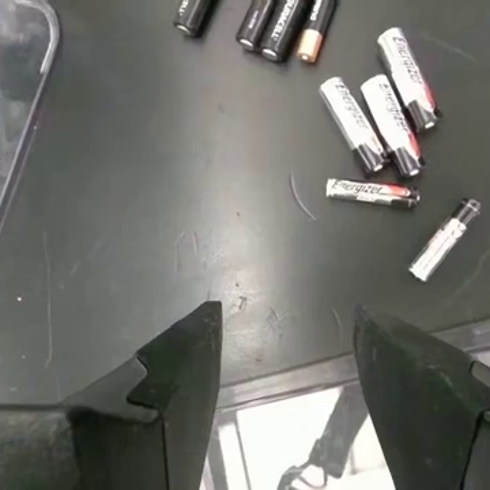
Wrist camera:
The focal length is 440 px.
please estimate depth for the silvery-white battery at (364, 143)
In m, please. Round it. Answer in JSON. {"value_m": 0.21}
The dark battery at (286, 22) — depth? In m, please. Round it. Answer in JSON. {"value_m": 0.22}
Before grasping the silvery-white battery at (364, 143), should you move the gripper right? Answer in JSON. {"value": true}
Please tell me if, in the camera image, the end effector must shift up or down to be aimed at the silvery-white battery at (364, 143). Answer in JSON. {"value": "up"}
